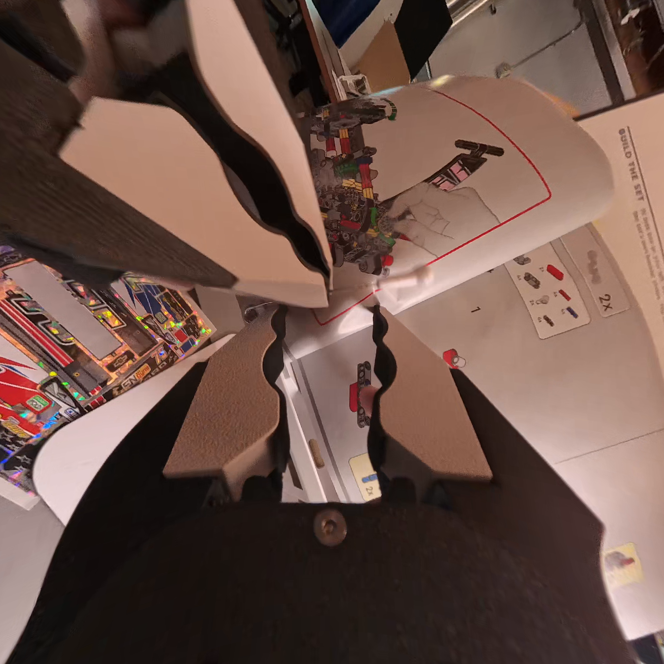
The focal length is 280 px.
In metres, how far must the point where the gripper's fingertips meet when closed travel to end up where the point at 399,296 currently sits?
0.036

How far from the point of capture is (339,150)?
0.529 ft

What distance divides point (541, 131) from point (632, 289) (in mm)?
110

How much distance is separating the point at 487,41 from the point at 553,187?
5260mm

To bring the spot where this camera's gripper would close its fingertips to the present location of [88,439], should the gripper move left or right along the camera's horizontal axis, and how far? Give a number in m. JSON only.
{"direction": "left", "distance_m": 0.177}

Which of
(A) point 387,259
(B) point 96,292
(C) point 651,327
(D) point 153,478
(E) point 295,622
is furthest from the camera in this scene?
(B) point 96,292

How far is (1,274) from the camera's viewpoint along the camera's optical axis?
0.191 metres

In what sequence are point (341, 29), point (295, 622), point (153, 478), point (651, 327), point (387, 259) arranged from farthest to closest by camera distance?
point (341, 29) > point (651, 327) > point (387, 259) > point (153, 478) > point (295, 622)

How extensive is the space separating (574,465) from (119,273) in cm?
23.0

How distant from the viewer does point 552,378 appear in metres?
0.154

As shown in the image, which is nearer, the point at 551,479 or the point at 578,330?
the point at 551,479

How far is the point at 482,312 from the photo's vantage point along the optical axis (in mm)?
154

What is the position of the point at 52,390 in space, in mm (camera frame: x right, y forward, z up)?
(-197, 196, -41)

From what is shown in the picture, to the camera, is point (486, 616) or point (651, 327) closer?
point (486, 616)

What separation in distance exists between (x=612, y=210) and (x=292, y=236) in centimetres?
19.7

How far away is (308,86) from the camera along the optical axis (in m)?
1.638

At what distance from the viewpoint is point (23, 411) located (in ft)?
0.597

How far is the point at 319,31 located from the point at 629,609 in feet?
7.217

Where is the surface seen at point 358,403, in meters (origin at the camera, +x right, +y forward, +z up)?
(0.015, 0.157, -0.040)

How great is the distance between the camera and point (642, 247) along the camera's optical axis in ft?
0.552

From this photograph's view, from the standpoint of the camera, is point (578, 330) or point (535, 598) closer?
point (535, 598)

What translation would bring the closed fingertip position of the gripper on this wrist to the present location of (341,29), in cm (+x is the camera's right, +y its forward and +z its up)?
(9.3, 246.9, 283.5)

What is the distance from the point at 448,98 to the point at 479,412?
0.186m

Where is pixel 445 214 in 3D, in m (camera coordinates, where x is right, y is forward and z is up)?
(0.056, 0.139, 0.059)

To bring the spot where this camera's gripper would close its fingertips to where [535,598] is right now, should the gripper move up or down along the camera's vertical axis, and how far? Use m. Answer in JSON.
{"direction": "down", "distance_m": 0.054}

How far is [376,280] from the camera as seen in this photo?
0.453 feet

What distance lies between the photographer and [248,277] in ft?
0.265
